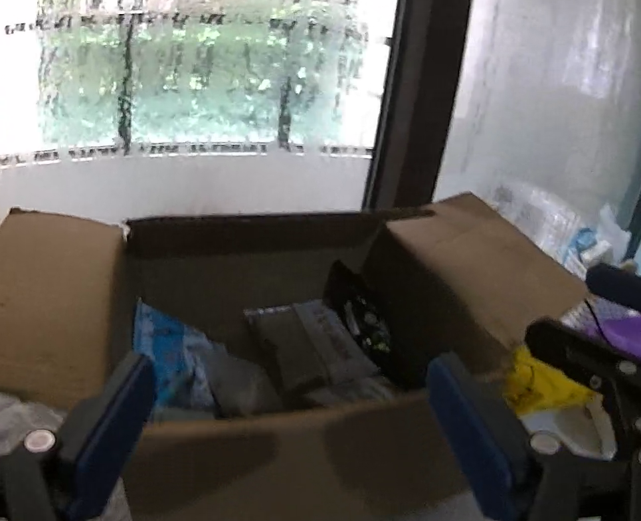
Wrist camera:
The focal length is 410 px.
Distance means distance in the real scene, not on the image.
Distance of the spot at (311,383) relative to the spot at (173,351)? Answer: roughly 0.13 m
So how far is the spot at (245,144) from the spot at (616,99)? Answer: Just about 0.72 m.
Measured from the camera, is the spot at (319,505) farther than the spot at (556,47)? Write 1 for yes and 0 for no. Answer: 0
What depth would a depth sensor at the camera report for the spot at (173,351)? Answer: It's 0.32 m away.
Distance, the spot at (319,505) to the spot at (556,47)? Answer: Around 0.65 m.
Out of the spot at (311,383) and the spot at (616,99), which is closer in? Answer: The spot at (311,383) is nearer the lens.
